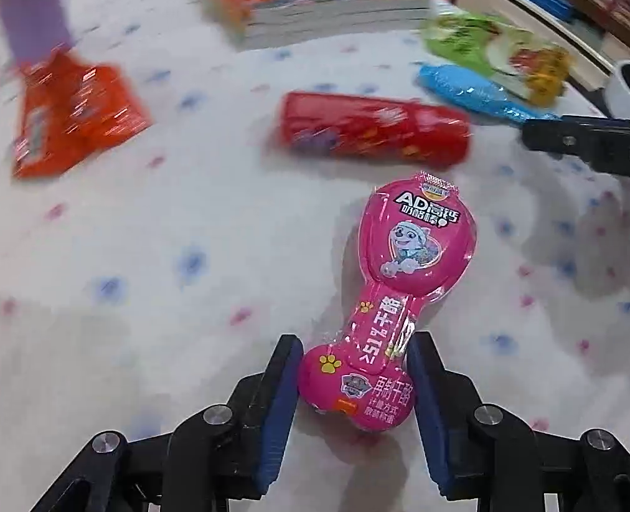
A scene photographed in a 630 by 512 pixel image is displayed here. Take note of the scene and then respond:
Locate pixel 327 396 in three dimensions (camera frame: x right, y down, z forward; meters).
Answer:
(0.003, 0.041, 0.107)

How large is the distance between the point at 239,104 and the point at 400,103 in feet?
0.298

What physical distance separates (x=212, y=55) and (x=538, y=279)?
0.241 metres

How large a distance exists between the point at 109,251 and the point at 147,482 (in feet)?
0.366

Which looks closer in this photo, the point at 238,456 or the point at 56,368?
the point at 238,456

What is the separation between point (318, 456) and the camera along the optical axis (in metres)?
0.114

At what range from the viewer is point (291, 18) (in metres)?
0.231

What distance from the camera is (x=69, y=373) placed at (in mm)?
122

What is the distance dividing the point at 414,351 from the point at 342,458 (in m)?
0.044

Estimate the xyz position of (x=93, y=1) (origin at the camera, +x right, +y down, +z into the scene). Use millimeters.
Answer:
(-263, -284, 312)

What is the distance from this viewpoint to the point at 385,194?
0.144 m

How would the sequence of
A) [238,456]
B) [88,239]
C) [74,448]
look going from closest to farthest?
[238,456] < [74,448] < [88,239]

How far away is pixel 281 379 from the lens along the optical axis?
3.70 inches

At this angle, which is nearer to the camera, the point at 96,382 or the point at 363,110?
the point at 96,382

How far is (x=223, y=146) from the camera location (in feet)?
0.606

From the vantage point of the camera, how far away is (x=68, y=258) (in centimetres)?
14.8

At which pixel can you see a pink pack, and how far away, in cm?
(408, 299), 12.6 cm

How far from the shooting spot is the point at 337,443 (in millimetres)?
116
